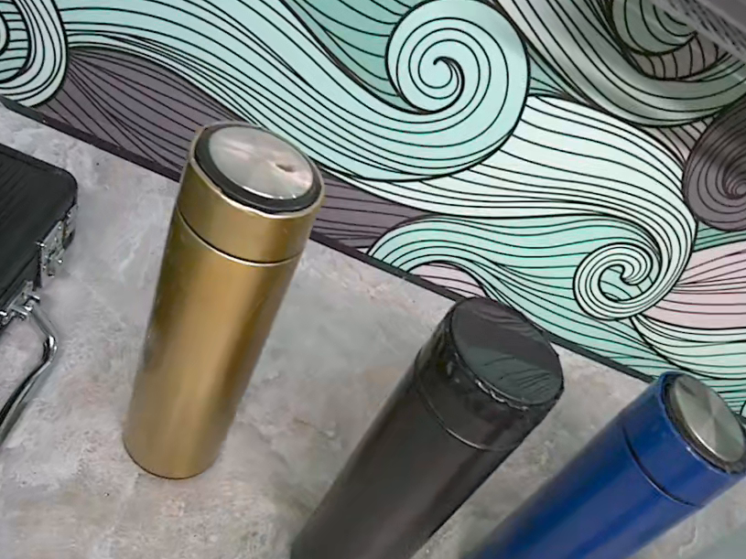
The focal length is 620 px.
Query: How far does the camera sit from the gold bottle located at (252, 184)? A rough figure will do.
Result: 0.27 m
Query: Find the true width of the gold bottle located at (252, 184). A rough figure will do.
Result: 0.06 m
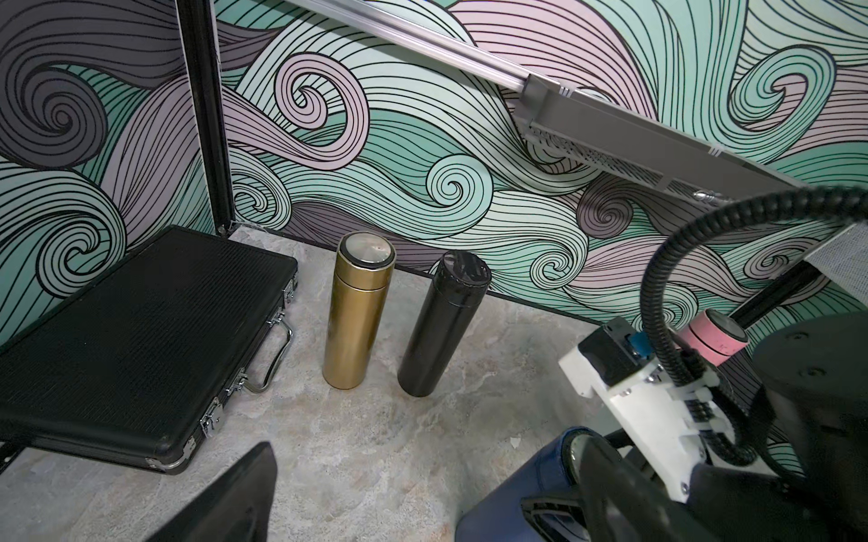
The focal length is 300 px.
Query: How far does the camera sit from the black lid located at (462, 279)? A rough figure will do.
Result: 0.33 m
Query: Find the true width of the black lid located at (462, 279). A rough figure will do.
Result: 0.06 m
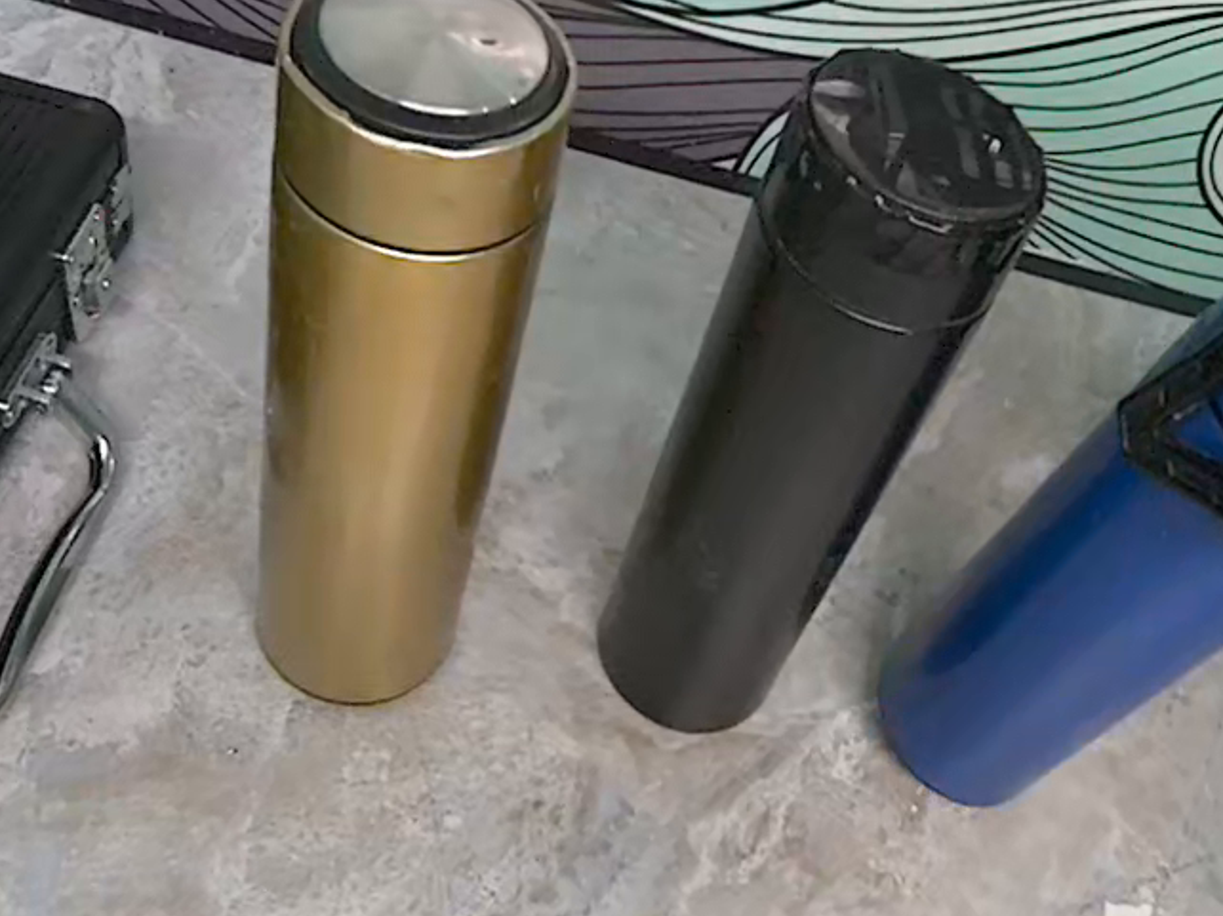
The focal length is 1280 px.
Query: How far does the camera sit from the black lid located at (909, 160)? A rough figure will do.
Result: 0.29 m
